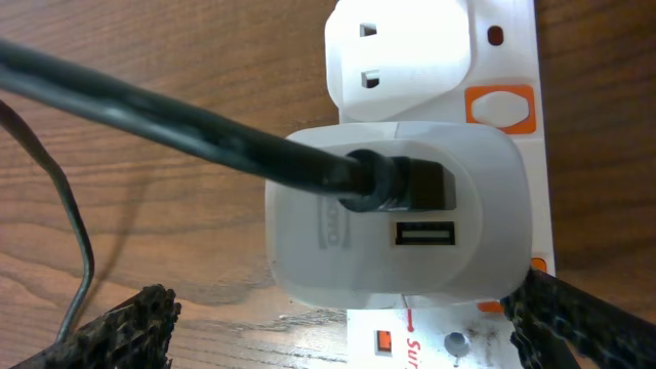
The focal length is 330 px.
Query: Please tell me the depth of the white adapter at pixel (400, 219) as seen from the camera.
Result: 3.1 inches
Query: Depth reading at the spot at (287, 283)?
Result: 3.6 inches
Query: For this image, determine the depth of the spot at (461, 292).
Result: 3.0 inches
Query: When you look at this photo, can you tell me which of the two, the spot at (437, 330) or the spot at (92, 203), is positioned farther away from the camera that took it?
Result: the spot at (92, 203)
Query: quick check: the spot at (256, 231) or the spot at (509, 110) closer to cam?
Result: the spot at (509, 110)
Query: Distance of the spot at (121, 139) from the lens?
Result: 7.6 inches
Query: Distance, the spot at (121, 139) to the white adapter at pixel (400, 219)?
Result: 7.1 inches
